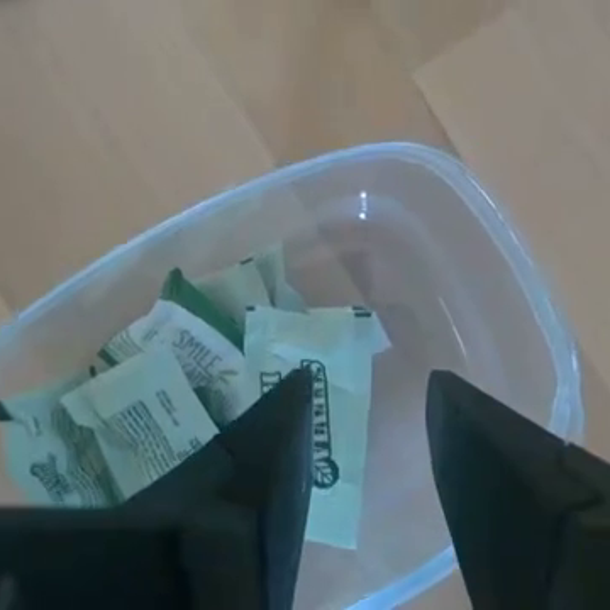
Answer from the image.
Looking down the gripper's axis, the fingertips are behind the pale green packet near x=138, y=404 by 0.028 m.
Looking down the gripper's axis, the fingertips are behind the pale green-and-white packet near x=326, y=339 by 0.034 m.
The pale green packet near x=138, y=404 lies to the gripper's left.
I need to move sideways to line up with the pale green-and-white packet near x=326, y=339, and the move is 0.008 m left.
